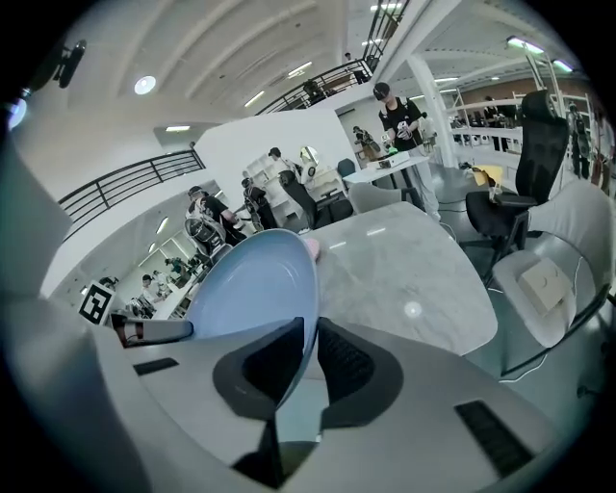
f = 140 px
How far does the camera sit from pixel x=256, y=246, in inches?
Approx. 7.9 inches.
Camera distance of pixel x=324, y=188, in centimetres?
Approx. 337.1 centimetres.
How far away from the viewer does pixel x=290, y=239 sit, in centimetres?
Approx. 16.6 centimetres.
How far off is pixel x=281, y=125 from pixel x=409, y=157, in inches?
Approx. 126.5 inches.
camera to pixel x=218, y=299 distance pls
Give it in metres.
Approx. 0.193 metres.
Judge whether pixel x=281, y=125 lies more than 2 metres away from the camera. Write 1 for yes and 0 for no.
1
